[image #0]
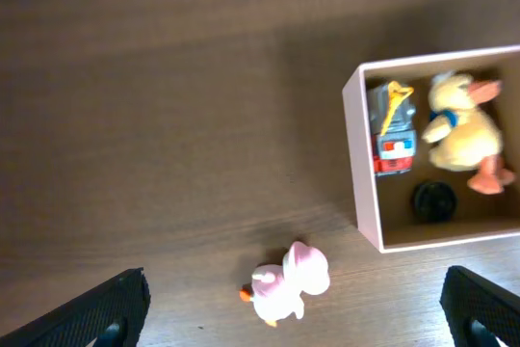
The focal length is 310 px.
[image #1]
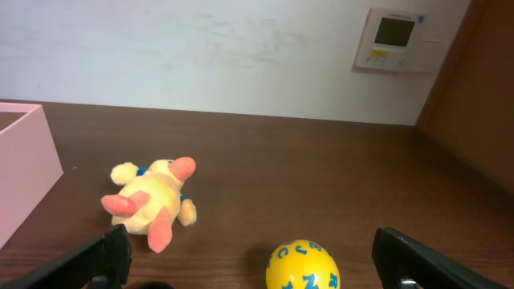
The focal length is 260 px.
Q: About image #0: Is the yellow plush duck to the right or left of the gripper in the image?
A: right
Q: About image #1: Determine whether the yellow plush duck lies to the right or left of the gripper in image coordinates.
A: left
